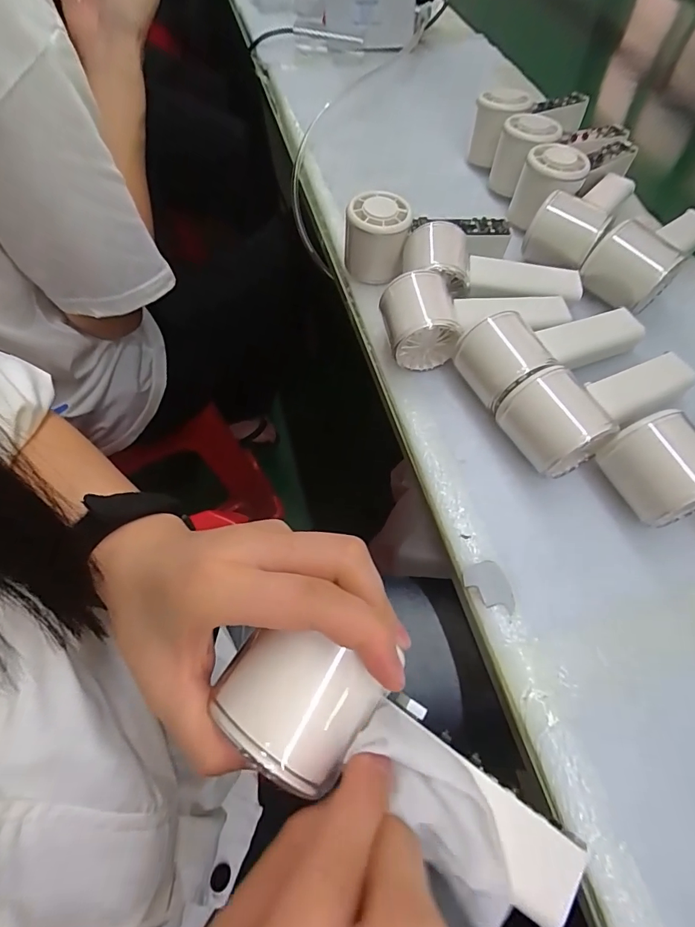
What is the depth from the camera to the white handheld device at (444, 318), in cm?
36.0
